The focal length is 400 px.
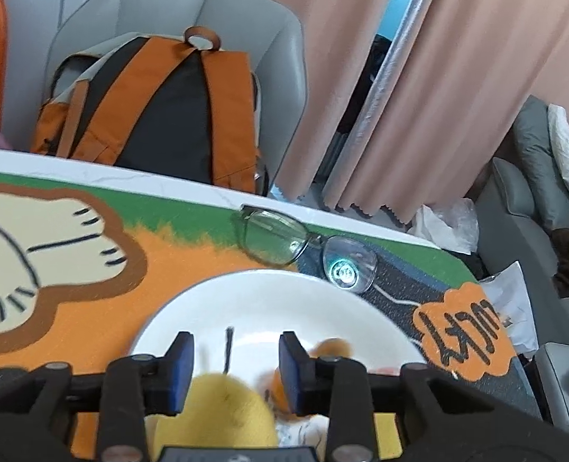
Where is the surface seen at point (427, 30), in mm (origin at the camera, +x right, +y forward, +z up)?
(564, 1299, 762)

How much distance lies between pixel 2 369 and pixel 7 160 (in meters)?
0.230

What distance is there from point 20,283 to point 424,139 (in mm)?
1691

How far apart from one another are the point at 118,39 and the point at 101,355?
57.4cm

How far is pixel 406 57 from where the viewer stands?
1.365m

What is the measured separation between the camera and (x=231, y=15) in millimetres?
636

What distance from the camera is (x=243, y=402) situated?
0.168 meters

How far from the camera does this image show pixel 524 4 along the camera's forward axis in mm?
1242

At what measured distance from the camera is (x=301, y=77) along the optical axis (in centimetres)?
63.8

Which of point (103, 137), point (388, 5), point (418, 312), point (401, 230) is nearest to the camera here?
point (418, 312)

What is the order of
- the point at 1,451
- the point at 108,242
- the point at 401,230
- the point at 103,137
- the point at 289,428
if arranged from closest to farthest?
1. the point at 1,451
2. the point at 289,428
3. the point at 108,242
4. the point at 103,137
5. the point at 401,230

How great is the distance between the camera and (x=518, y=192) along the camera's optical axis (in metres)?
1.679

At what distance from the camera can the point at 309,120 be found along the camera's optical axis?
1520mm

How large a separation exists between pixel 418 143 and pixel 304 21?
74.3 cm

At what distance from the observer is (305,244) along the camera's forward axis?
0.354 meters

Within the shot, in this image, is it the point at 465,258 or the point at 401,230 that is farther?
the point at 401,230

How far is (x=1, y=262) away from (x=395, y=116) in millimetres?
1551

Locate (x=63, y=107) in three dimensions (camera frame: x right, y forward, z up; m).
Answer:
(-0.339, 0.521, 0.199)

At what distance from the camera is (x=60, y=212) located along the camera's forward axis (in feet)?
0.960

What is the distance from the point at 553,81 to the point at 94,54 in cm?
208.6

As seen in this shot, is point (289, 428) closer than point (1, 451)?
No

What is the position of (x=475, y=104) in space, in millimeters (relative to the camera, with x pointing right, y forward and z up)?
(871, 1561, 569)

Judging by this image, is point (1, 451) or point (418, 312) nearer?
point (1, 451)
